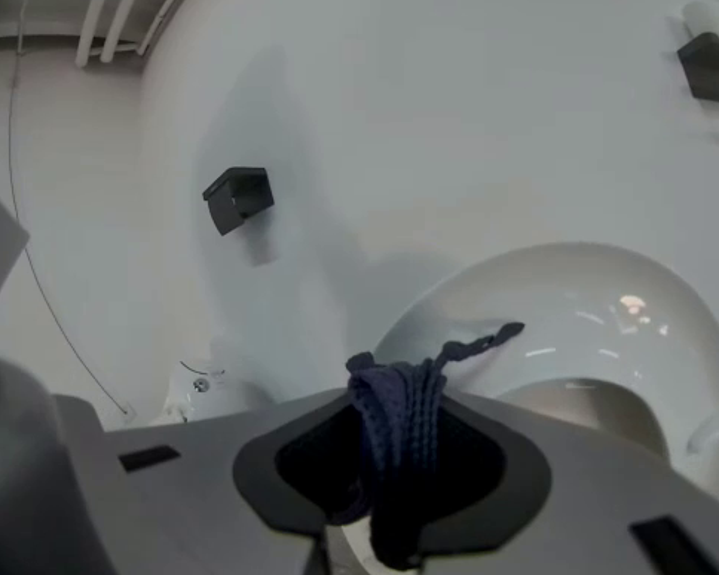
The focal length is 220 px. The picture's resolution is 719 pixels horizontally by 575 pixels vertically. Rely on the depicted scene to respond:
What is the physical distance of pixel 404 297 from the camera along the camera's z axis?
1.518 ft

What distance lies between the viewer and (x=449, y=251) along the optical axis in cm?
38.6

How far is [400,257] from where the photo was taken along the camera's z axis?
43.8 cm

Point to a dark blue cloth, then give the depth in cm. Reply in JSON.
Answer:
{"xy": [397, 440], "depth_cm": 7.9}

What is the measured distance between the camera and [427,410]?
81 mm

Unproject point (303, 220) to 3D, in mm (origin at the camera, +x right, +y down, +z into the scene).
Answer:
(-136, -160, 529)

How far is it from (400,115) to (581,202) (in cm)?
35.4

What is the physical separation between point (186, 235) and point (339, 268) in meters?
0.82

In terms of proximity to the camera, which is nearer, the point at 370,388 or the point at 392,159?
the point at 370,388

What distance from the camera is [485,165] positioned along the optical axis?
0.31 meters

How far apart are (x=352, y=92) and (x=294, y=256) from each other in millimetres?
404

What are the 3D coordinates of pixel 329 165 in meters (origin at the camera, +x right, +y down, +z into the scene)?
(-0.071, -0.261, 0.450)

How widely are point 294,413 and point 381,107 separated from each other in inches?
18.96

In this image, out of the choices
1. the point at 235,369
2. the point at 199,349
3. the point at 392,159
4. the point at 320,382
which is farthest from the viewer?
the point at 199,349

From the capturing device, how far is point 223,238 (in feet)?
2.39

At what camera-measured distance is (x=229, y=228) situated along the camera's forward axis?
541 mm

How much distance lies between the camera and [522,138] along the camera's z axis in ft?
0.86
